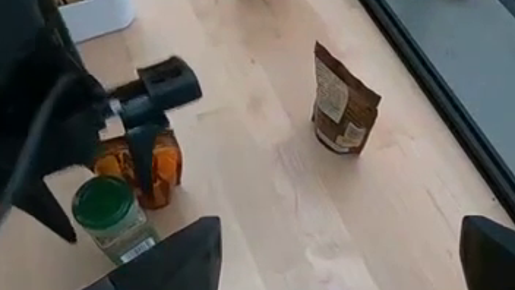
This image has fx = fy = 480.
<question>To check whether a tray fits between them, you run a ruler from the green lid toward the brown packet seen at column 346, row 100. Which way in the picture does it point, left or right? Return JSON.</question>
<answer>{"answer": "right"}</answer>
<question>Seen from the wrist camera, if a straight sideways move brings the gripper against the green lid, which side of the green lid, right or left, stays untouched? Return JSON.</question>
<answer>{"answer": "left"}</answer>
